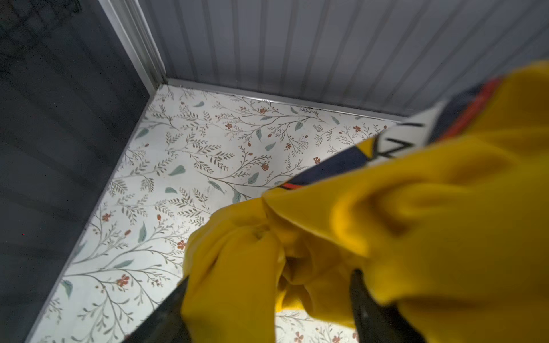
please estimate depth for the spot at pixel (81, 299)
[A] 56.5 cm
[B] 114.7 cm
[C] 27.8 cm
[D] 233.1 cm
[C] 27.8 cm
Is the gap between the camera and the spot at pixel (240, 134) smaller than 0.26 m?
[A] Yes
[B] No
[B] No
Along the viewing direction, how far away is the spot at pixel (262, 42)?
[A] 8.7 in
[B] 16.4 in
[B] 16.4 in
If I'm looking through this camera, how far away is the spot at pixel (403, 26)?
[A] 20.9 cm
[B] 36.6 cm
[B] 36.6 cm
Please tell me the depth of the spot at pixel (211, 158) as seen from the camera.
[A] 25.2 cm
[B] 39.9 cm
[B] 39.9 cm
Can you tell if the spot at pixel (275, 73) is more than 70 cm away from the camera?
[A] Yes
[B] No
[B] No
